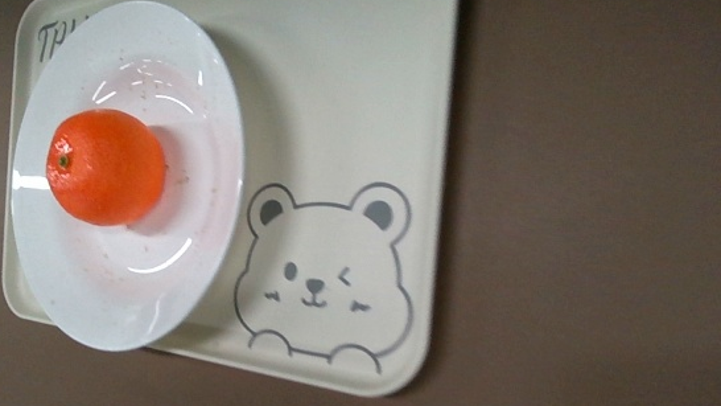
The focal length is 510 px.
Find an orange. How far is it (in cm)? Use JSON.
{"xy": [106, 164], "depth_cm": 30.3}
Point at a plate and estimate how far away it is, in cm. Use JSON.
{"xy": [118, 286], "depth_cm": 37.6}
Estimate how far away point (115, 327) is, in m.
0.35
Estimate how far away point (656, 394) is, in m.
0.21
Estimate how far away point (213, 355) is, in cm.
32.9
